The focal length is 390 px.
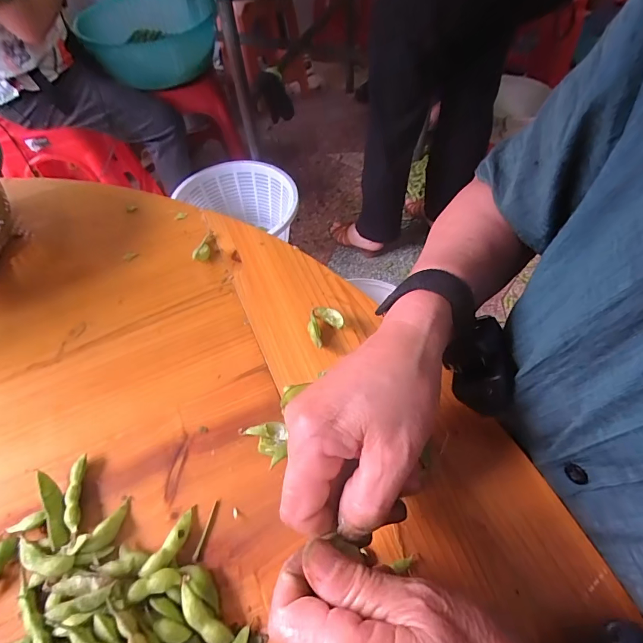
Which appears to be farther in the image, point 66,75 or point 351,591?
point 66,75

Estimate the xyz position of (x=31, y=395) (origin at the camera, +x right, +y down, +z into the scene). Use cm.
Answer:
(-23.0, 5.9, 30.7)

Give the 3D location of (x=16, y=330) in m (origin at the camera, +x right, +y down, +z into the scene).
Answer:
(-0.271, 0.008, 0.345)

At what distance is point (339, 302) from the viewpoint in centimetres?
33.9

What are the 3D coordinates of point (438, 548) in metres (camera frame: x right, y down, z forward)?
(0.072, 0.140, 0.237)

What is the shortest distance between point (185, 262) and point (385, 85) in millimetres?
844

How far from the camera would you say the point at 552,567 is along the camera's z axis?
9.14 inches

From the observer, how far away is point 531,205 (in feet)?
0.879

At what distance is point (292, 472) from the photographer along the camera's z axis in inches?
7.56

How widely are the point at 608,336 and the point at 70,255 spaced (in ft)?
1.485

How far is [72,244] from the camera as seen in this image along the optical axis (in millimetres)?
405

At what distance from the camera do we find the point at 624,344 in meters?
0.187

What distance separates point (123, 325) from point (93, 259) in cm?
10.0

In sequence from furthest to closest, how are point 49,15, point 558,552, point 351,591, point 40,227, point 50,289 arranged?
point 49,15, point 40,227, point 50,289, point 558,552, point 351,591

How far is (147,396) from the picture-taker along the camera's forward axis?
30.2 centimetres

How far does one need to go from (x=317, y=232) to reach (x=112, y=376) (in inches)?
47.97

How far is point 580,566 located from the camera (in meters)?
0.231

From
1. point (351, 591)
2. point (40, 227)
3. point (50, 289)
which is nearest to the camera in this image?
point (351, 591)

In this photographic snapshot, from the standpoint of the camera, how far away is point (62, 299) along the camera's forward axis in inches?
14.20

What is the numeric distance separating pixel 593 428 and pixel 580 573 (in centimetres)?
9.9

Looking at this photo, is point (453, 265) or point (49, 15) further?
point (49, 15)

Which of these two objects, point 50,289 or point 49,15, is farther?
point 49,15
